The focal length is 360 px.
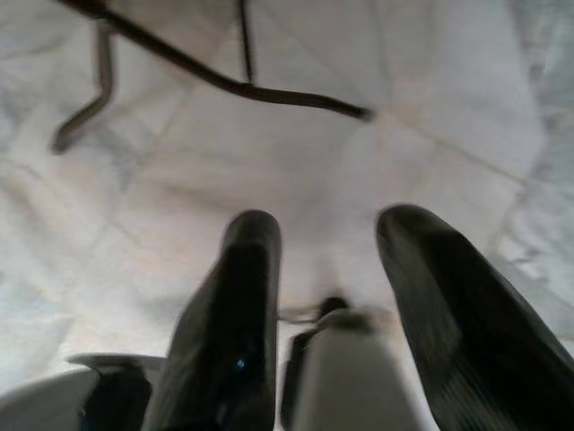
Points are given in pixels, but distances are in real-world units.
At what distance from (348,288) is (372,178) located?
0.203 meters

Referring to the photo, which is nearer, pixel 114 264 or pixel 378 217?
pixel 378 217

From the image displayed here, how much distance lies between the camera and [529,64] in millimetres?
692

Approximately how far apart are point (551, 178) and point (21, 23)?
120.1cm

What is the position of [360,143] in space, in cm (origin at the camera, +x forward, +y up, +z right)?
(67.6, 12.9, 13.5)

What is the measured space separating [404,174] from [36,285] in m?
0.733

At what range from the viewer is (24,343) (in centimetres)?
69.5

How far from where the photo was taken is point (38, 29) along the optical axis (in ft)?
2.853

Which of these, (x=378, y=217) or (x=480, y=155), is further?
(x=480, y=155)

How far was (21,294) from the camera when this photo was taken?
70.7cm

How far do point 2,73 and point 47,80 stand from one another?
12.1 cm

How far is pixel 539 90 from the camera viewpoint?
2.220 feet

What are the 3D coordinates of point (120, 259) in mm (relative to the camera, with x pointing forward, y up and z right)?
(690, -89, -319)

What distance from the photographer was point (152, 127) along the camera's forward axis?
73.4 centimetres

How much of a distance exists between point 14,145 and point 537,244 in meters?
1.074

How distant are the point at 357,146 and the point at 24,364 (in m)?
0.750

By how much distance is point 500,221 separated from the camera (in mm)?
646

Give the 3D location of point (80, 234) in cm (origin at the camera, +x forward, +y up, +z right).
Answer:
(70.8, -4.3, -40.6)

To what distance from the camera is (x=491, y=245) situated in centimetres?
64.3

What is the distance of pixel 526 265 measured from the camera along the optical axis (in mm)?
635

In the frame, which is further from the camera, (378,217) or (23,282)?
(23,282)
